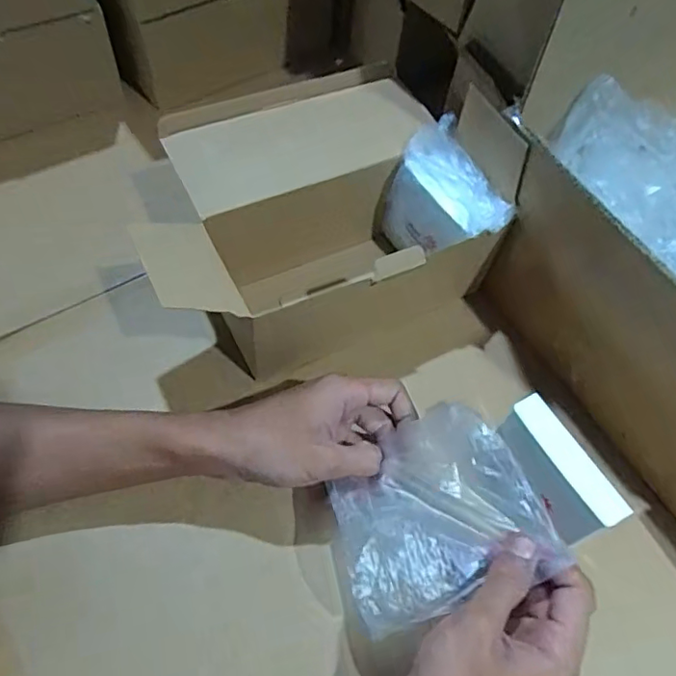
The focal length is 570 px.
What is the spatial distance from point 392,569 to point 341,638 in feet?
0.237

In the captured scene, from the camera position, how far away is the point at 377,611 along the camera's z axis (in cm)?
31.8

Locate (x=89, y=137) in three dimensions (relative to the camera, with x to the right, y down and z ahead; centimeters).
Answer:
(-25.3, -20.4, 58.1)

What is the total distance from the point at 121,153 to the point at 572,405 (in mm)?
467

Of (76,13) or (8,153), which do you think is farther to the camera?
(8,153)

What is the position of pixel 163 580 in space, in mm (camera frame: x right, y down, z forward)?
(-113, 156, 367)

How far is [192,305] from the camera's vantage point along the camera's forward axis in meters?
0.340

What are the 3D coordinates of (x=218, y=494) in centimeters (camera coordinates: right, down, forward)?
(-8.3, 10.9, 39.7)

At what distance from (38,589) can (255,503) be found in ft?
0.471

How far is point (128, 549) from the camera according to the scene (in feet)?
1.230

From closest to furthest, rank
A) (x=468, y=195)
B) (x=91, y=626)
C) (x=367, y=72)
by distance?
1. (x=91, y=626)
2. (x=468, y=195)
3. (x=367, y=72)

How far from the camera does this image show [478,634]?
0.929 ft

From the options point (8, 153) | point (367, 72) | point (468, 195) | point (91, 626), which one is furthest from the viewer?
point (8, 153)

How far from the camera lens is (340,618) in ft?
1.201

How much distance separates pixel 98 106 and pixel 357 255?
11.80 inches

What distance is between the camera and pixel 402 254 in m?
0.391

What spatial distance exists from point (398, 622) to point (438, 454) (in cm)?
9.9

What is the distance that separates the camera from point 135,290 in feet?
1.527

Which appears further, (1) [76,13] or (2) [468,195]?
(1) [76,13]

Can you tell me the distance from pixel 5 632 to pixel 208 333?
0.774 feet

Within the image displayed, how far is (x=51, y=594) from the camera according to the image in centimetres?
35.7

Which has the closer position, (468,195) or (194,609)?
(194,609)

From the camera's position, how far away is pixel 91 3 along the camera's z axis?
0.493 meters
